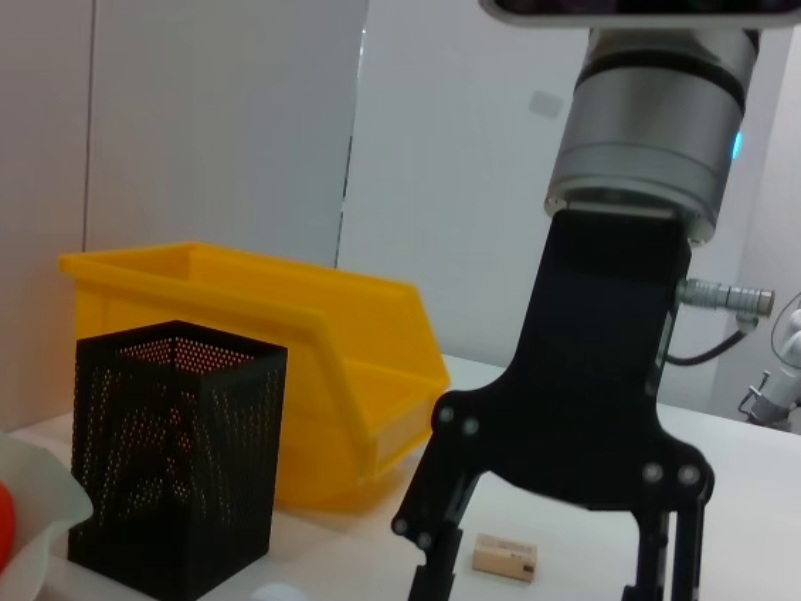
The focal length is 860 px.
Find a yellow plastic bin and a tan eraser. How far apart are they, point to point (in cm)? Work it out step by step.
Yellow plastic bin: pixel (367, 376), depth ≈ 59.1 cm
Tan eraser: pixel (496, 556), depth ≈ 45.2 cm
Offset in the image plane ≈ 10.8 cm
Depth offset = 59.1 - 45.2 = 13.9 cm
Distance = sqrt(offset in the image plane^2 + depth offset^2) = sqrt(10.8^2 + 13.9^2) = 17.6 cm
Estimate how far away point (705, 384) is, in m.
0.854
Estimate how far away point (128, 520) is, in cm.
39.5
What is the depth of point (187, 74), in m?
0.653
